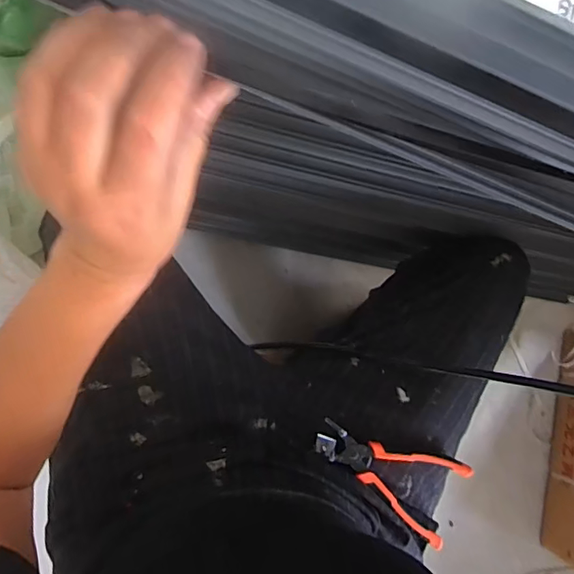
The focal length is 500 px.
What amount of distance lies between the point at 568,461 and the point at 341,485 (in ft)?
2.467

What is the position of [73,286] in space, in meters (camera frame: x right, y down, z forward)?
(-0.122, 0.000, 0.283)

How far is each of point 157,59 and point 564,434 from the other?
3.735ft

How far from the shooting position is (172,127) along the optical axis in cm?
19.8

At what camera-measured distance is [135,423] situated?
0.502 metres

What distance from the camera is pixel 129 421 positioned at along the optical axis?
0.501 meters

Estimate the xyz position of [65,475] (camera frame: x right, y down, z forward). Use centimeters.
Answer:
(-21.2, 18.0, 47.4)

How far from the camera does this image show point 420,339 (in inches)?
22.67

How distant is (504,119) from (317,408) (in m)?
0.396

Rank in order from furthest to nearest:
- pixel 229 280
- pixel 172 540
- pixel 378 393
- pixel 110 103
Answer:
pixel 229 280
pixel 378 393
pixel 172 540
pixel 110 103

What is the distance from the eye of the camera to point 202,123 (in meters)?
0.242

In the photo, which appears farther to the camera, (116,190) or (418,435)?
(418,435)

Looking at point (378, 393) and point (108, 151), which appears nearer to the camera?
point (108, 151)

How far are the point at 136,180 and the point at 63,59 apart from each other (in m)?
0.051

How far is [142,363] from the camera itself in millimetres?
528

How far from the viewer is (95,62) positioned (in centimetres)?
18.9

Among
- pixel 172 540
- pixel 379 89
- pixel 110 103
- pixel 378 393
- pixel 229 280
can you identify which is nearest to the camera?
pixel 110 103

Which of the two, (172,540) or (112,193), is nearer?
(112,193)

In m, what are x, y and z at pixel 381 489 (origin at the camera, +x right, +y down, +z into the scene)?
(0.099, 0.213, 0.520)

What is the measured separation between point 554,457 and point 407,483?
0.700m

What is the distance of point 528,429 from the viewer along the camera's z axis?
1076 millimetres

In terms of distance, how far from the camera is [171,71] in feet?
0.637

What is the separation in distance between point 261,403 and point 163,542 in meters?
0.170
